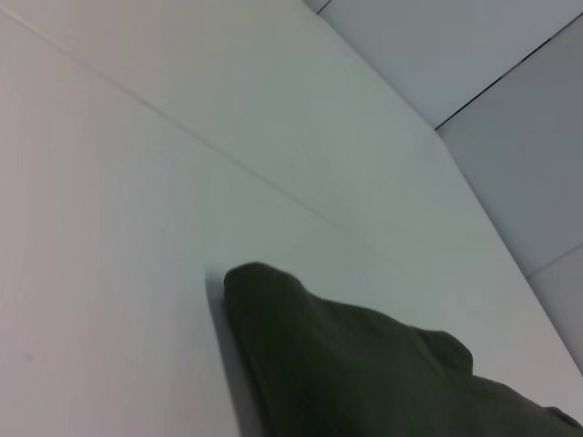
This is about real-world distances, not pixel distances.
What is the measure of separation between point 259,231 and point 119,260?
0.117 meters

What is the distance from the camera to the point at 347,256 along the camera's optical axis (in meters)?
0.414

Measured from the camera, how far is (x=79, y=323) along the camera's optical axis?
0.641ft

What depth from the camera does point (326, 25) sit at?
96.7 cm

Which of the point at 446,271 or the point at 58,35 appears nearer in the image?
the point at 58,35

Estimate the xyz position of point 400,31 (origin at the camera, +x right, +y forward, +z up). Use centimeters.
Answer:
(20.7, 100.4, 34.4)

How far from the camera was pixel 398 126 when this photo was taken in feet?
2.950

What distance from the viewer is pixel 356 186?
21.21 inches

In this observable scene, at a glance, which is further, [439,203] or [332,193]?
[439,203]

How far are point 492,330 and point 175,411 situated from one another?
0.462m

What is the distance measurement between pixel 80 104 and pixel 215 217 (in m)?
0.089

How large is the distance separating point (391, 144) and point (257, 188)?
44.8cm

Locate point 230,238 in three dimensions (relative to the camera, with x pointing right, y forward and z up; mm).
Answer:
(-30, 305, -9)

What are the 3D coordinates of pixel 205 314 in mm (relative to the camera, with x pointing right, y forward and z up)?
(-36, 249, -42)

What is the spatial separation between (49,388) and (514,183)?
0.979 metres

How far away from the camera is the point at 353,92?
0.798 metres

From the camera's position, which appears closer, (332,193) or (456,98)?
(332,193)

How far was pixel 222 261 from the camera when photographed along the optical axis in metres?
0.286

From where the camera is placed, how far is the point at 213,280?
10.61 inches

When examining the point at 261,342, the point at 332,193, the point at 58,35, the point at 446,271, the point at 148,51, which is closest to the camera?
the point at 261,342

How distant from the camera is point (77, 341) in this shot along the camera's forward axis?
0.625ft

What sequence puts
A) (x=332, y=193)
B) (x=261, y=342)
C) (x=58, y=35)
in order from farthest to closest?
(x=332, y=193) → (x=58, y=35) → (x=261, y=342)

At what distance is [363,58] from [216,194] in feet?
2.583
